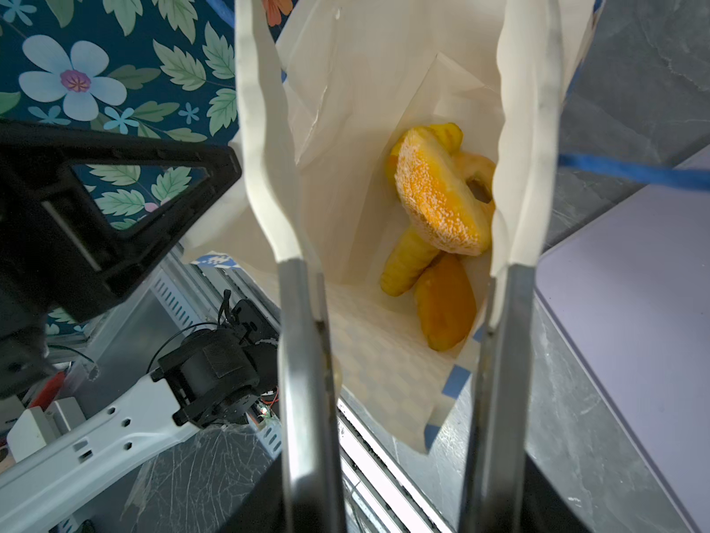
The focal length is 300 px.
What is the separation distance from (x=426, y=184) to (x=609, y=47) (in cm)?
33.7

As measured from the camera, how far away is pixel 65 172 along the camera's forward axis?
0.127 metres

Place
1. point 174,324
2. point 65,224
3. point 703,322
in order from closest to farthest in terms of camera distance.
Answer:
point 65,224 < point 703,322 < point 174,324

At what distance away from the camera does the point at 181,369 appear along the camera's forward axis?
334 mm

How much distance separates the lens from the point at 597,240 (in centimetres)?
30.8

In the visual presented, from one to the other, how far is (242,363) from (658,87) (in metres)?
0.564

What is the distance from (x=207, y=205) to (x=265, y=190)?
0.344ft

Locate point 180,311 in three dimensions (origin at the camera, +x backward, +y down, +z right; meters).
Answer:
(-0.541, 0.067, -0.278)

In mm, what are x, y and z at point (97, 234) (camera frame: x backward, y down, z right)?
(-137, -12, -101)

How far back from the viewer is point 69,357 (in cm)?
60.4

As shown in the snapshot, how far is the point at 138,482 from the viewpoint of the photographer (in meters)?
0.530

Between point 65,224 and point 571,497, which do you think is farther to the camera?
point 571,497

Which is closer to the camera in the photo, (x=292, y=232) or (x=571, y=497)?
(x=292, y=232)

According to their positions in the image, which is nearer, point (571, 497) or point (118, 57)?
point (571, 497)

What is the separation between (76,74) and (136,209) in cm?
19.3

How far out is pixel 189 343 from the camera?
13.56 inches

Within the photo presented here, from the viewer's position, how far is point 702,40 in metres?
0.281

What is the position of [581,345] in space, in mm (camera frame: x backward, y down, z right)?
(-307, 84, 258)

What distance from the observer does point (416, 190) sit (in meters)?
0.233

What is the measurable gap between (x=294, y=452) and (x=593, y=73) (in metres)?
0.481

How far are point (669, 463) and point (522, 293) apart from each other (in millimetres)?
400

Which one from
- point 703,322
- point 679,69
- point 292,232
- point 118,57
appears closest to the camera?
point 292,232

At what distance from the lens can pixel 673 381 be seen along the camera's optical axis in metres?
0.270
